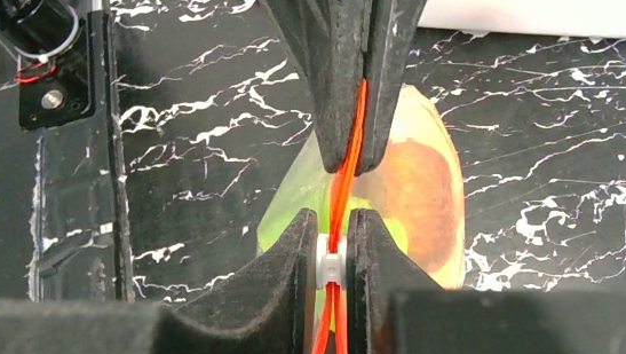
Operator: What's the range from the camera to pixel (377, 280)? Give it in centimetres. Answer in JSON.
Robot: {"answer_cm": 8.9}
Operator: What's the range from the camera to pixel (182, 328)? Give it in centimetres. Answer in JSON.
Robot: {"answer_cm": 4.3}
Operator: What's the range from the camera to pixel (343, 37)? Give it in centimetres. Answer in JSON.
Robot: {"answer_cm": 12.0}
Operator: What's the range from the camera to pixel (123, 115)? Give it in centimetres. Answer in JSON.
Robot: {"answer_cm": 47.9}
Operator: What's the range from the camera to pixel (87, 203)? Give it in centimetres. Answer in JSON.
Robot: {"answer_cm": 45.2}
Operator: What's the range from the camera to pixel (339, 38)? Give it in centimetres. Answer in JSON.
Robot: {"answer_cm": 12.0}
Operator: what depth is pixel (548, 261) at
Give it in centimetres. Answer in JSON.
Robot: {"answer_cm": 36.5}
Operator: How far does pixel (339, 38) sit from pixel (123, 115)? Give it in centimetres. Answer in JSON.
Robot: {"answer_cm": 40.3}
